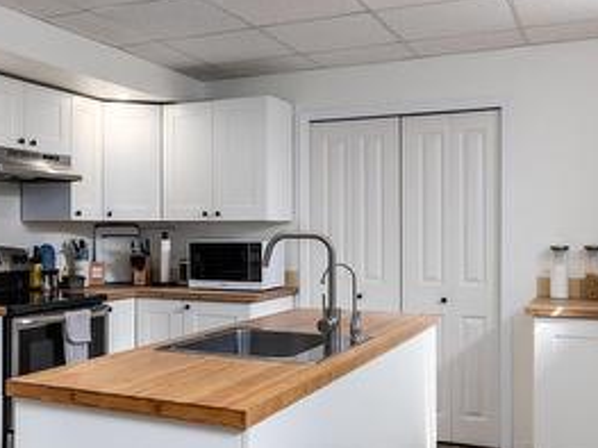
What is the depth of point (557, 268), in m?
3.934
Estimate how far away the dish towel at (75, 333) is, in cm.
387.7
